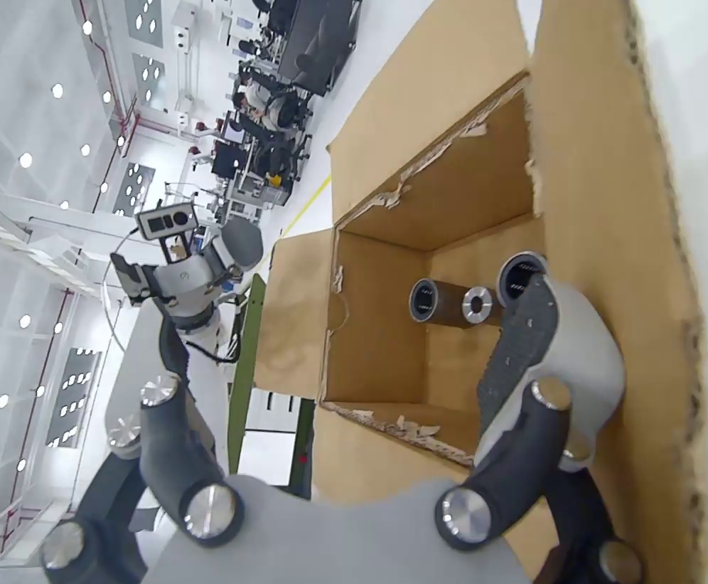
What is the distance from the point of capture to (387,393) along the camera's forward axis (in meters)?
0.46

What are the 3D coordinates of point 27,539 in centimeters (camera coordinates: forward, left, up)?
(490.2, 512.5, -390.2)

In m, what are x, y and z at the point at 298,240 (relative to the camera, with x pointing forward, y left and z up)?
(0.497, 0.084, 0.077)

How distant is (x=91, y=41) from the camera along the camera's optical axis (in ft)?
16.36

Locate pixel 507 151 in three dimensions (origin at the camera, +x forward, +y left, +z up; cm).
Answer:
(26.0, -12.2, 11.2)

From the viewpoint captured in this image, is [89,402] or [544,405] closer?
[544,405]

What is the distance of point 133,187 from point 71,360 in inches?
131.53

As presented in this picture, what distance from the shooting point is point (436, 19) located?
0.26m

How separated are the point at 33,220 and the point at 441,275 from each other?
641.3cm

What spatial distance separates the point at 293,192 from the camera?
3.92 m

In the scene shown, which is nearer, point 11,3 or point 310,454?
point 310,454

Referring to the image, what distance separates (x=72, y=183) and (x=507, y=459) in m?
7.71

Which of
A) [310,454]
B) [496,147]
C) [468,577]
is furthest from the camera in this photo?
[310,454]

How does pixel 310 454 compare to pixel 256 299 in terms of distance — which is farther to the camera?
pixel 310 454

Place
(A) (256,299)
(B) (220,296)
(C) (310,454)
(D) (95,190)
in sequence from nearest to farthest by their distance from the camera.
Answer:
(B) (220,296)
(A) (256,299)
(C) (310,454)
(D) (95,190)

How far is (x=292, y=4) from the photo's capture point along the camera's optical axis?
287.0 cm

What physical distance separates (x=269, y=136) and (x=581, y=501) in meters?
4.21

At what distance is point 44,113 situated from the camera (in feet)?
14.88

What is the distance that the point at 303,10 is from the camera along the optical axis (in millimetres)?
2778

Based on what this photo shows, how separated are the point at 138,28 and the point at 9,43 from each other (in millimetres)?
2244

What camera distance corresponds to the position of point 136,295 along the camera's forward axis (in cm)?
32.7

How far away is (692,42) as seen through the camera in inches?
9.10

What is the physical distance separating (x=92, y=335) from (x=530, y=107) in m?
7.84
